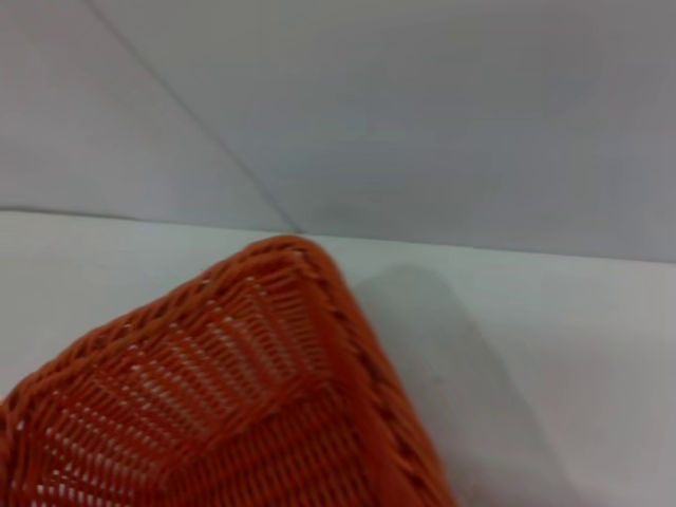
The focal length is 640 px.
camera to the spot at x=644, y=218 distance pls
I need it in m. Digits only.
0.317
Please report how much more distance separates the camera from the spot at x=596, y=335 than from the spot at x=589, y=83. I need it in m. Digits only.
0.069
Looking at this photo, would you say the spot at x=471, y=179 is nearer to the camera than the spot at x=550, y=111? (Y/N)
N.
